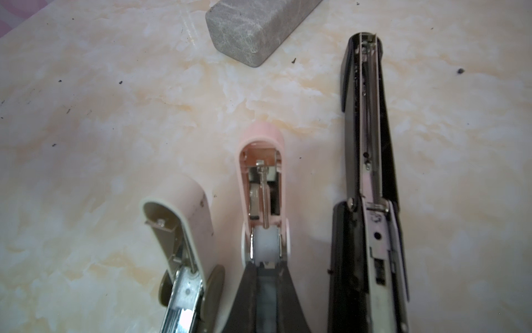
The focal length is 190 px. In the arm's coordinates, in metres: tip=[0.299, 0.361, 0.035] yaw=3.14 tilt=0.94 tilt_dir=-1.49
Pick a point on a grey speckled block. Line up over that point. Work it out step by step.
Grey speckled block: pixel (250, 25)
Spot straight below the gripper: (264, 273)
Gap right in the image ≈ -0.008 m
Gap up in the image ≈ 0.183 m
Image right, in the arm's axes = (cos(yaw), sin(yaw)) = (cos(3.14), sin(3.14)) = (-1.000, 0.002)
Image up, in the arm's axes = (-sin(yaw), cos(yaw)) = (-0.002, -1.000)
Move = gap right × image right + gap up × image up = -0.008 × (-1.000, 0.002) + 0.183 × (-0.002, -1.000) = (0.008, -0.183) m
Goal = tip + move = (0.299, 0.361) + (0.008, -0.183) = (0.307, 0.178) m
Distance to move = √(0.008² + (-0.183)²) = 0.183 m
Lined up before moving (within 0.02 m)? 0.183 ≥ 0.02, so no
